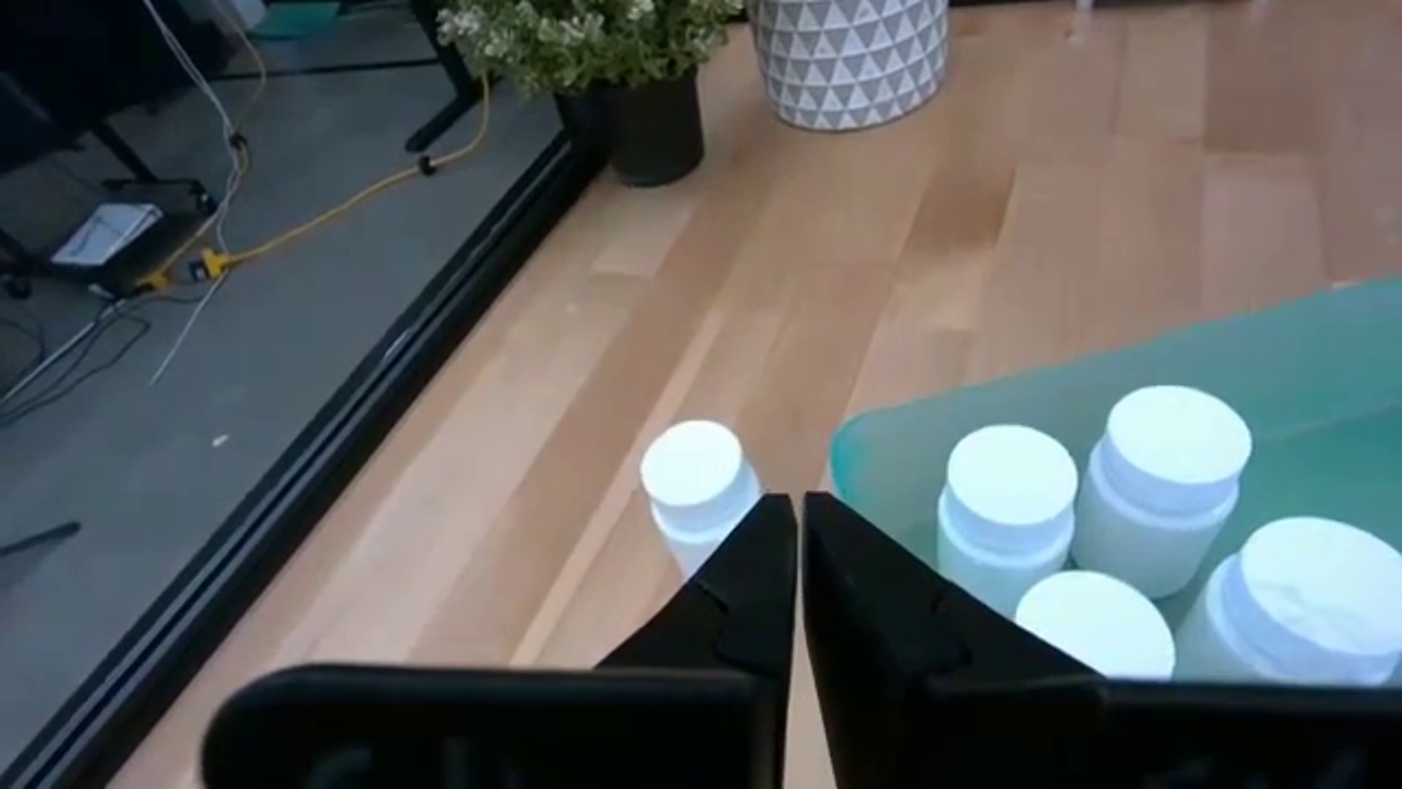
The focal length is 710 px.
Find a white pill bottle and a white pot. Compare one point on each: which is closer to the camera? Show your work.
White pill bottle: at (1293, 621), depth ≈ 16.2 cm
White pot: at (855, 53), depth ≈ 43.5 cm
Compare the depths: 16.2 < 43.5
Closer to the camera: white pill bottle
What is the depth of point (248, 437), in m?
1.768
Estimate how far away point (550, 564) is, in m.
0.305
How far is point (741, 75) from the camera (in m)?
0.567
